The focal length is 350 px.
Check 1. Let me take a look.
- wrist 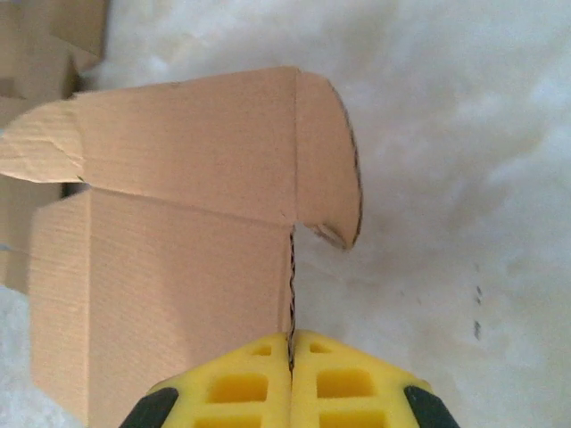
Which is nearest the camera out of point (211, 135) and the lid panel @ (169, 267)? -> point (211, 135)
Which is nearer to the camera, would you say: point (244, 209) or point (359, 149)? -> Point (244, 209), by the look of it.
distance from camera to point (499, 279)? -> Close to 14.2cm.
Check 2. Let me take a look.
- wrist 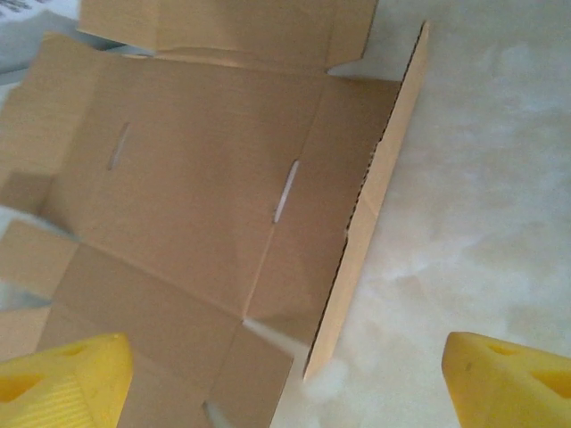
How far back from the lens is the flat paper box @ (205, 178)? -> About 22.7cm from the camera.
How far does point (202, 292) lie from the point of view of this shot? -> 21.1cm, roughly.
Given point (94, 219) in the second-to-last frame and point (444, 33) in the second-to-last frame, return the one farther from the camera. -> My answer is point (94, 219) in the second-to-last frame.
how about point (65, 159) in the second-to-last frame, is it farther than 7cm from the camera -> Yes
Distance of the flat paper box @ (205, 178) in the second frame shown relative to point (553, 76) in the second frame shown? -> Just about 19.5cm.
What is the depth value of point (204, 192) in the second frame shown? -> Roughly 22.6cm.
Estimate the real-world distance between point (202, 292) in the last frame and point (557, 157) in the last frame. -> Somewhere around 19.5cm.
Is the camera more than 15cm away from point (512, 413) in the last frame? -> No
